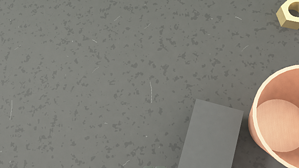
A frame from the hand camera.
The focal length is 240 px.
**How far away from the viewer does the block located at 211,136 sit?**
229 millimetres.

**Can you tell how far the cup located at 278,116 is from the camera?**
263 millimetres.

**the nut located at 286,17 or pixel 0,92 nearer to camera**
The nut located at 286,17.

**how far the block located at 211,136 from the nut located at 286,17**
170 millimetres.

